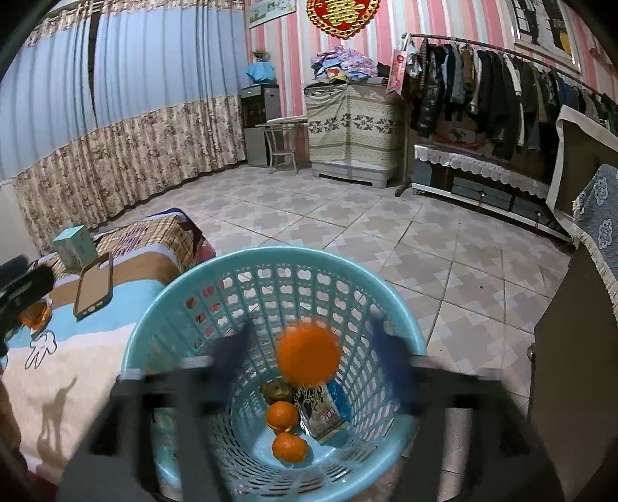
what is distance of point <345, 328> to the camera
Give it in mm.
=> roughly 268 millimetres
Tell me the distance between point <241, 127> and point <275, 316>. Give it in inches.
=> roughly 117.8 inches
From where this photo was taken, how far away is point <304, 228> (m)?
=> roughly 1.356 metres
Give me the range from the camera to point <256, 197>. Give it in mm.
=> roughly 1824 millimetres
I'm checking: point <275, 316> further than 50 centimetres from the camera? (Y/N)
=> N
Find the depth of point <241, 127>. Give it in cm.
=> roughly 263.8 centimetres
